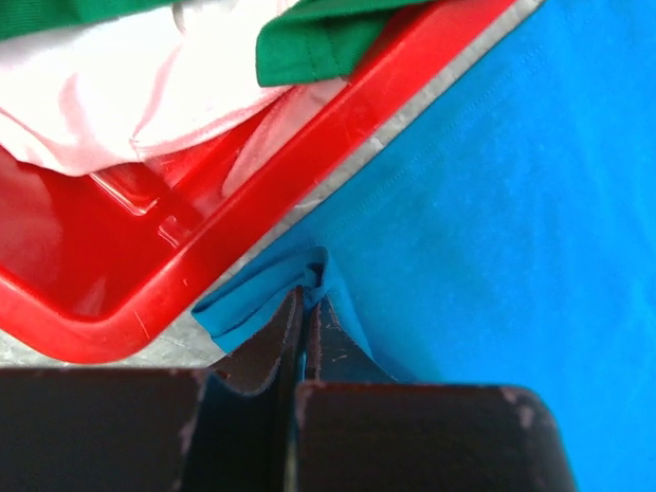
In terms of distance from the camera, by what margin does the surface at 480,204 exceed the surface at 286,50 (m)? Digits only. -> 0.101
In terms of distance from the camera, by what margin does the surface at 492,179 exceed the surface at 351,106 (m)? Digits only. -> 0.104
In terms of distance from the camera, by what margin does the surface at 378,133 exceed the surface at 137,335 (m)? Digits only. -> 0.079
Tell me the distance from the viewpoint to the surface at 388,229. [m] Digits only. -> 0.203
What is the direct line distance between the surface at 388,229 and the surface at 492,179 (m)? Digits only. -> 0.059
